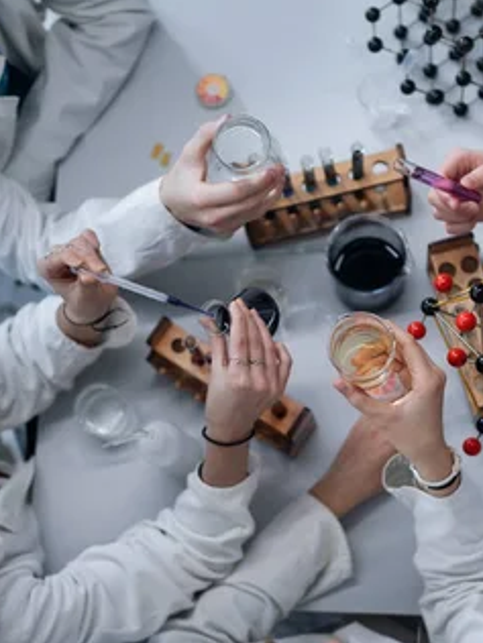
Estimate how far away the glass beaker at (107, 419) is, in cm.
134.1
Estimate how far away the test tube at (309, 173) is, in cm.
130.8
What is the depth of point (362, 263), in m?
1.29
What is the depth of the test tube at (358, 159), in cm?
129.4
